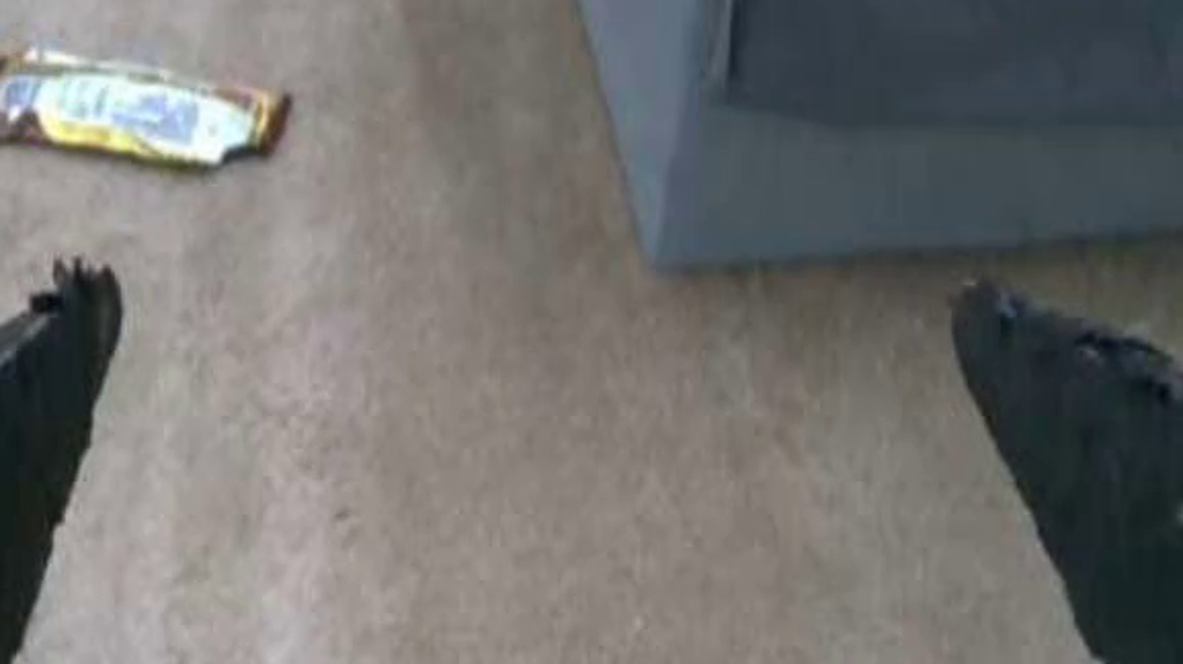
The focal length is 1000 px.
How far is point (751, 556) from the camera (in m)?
0.510
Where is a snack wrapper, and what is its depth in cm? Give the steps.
Location: (52, 99)
Edges: (124, 153), (135, 66)
Apparent span = √((135 - 124)² + (153 - 66)²) = 88 px
Real span ≈ 5.9 cm
Depth = focal length · real span / apparent span = 1000 · 5.9 / 88 = 67.0 cm
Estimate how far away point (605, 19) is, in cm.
65.8
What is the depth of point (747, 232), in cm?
58.9
